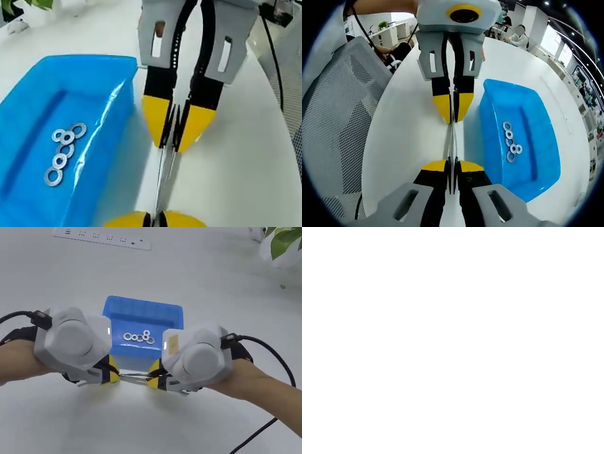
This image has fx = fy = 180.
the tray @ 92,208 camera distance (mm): 111
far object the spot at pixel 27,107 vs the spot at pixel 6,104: spot at pixel 27,107
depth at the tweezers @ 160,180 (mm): 134
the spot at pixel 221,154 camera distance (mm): 151
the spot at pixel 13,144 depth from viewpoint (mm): 139
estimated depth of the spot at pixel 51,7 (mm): 383
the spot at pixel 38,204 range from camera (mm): 112
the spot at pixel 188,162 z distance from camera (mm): 146
